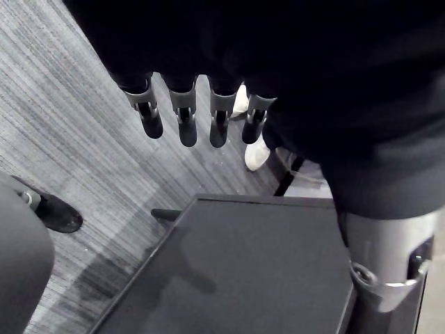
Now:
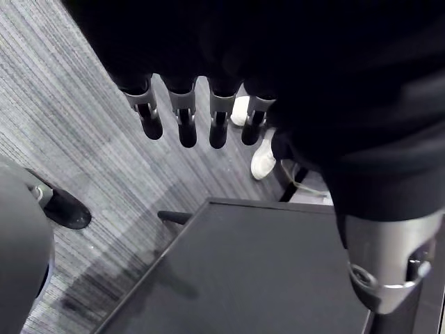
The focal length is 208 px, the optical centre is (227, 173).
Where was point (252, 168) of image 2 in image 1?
[246, 160]
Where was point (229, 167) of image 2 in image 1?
[222, 160]
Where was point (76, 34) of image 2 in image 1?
[50, 34]
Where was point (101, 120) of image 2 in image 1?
[84, 121]
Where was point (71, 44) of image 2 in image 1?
[47, 45]
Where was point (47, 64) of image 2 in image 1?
[23, 68]
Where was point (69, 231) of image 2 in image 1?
[61, 235]
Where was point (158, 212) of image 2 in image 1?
[152, 210]
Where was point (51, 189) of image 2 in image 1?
[39, 195]
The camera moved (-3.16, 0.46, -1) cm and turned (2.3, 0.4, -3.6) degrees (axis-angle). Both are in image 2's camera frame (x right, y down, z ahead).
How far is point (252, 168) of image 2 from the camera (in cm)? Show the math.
Match in image 1: (246, 160)
Lens distortion: small
Without the rotation = (246, 160) rotated by (-2.3, -0.4, 3.6) degrees = (245, 170)
Disparity in x = 245 - 252 = -7 px, too small to triangulate
Estimated depth ≈ 85.5 cm
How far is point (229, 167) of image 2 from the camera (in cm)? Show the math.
Match in image 1: (222, 160)
Lens distortion: small
Without the rotation = (222, 160) rotated by (-2.3, -0.4, 3.6) degrees = (221, 168)
Disparity in x = 221 - 229 = -8 px, too small to triangulate
Estimated depth ≈ 80.1 cm
